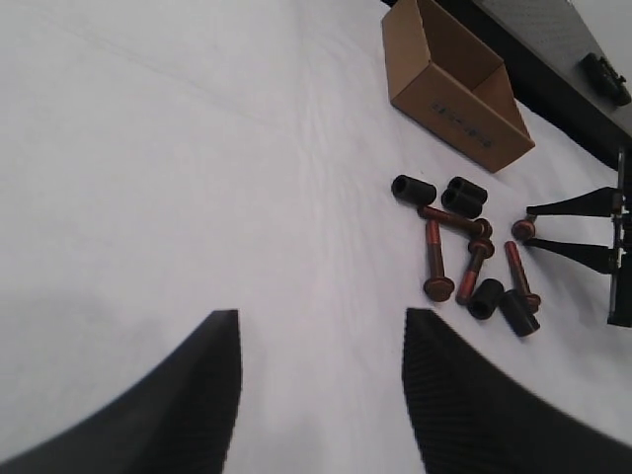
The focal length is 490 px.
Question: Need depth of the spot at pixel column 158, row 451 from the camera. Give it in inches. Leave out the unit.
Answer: 2.5

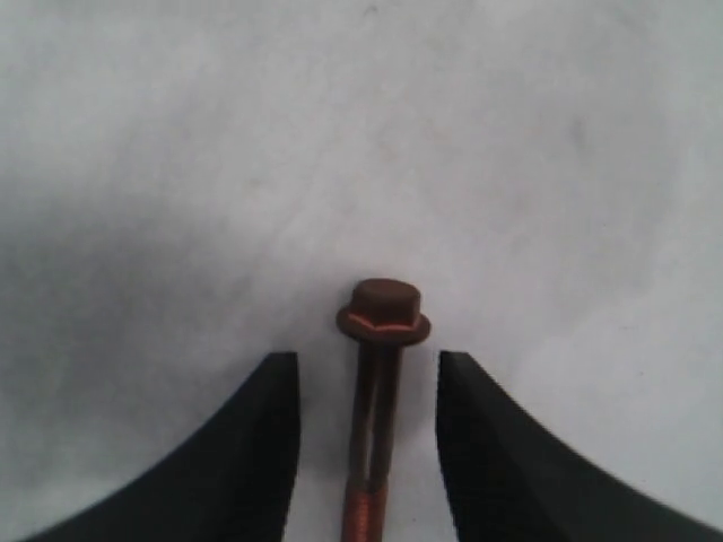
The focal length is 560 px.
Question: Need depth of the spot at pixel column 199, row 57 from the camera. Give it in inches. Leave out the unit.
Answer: 4.4

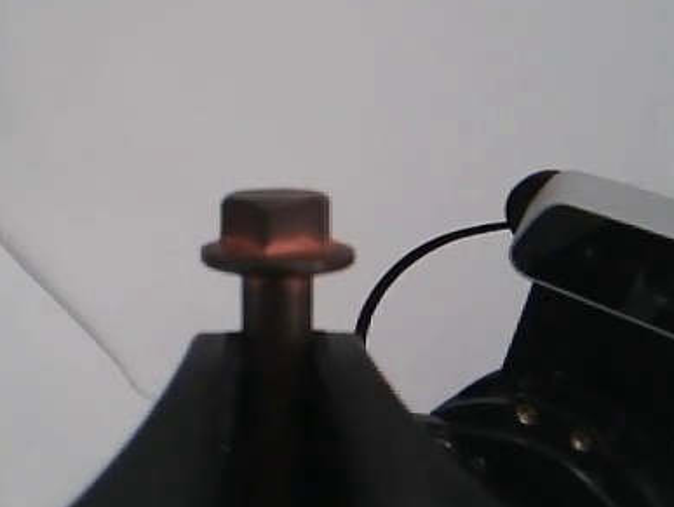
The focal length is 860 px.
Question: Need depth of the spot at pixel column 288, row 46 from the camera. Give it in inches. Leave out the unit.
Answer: 27.0

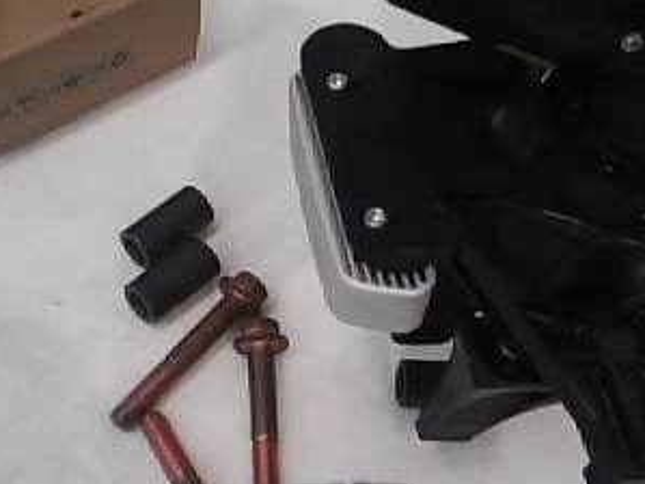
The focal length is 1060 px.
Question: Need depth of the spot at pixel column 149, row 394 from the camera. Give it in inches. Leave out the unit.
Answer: 14.5

